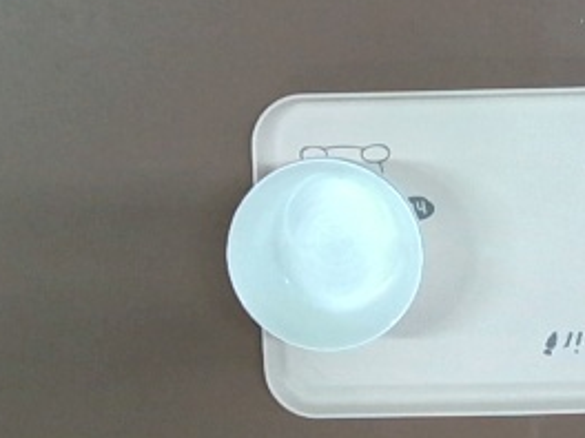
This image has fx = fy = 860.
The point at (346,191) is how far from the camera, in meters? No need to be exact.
About 0.56 m.
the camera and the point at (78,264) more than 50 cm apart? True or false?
true
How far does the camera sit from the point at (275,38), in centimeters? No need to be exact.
It's 57 cm away.
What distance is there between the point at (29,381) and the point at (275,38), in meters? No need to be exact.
Roughly 0.30 m in a straight line.
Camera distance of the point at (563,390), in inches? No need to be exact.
That's 22 in.
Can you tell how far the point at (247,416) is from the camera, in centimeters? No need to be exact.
Maybe 62 cm.
